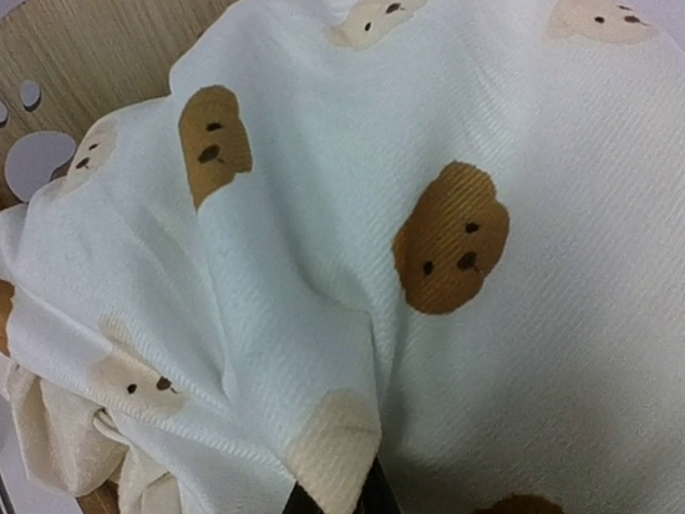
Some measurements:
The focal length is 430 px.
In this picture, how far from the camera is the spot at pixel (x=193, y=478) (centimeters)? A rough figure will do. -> About 9 centimeters.
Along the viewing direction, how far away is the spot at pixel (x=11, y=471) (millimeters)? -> About 285 millimeters.
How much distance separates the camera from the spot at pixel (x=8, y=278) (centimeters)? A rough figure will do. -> About 13 centimeters.
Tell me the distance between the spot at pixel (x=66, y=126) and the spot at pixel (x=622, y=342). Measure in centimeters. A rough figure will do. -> About 26 centimeters.
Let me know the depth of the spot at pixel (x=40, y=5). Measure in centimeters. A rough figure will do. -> About 15 centimeters.
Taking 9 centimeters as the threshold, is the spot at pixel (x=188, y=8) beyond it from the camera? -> Yes.
